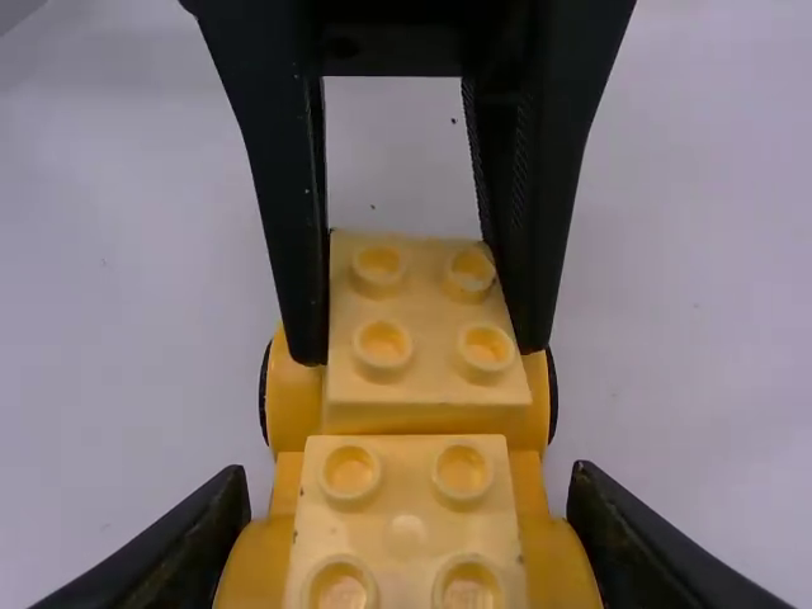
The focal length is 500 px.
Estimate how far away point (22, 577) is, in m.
0.103
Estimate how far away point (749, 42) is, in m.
0.277
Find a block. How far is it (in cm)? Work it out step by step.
Location: (407, 523)
Opposite edges: (294, 522), (517, 522)
Size in pixels = 517 - 294 = 223 px
Physical size ≈ 3.1 cm
Depth = focal length * physical size / size in pixels = 500 * 3.1 / 223 = 7.0 cm
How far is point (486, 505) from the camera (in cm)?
7.0
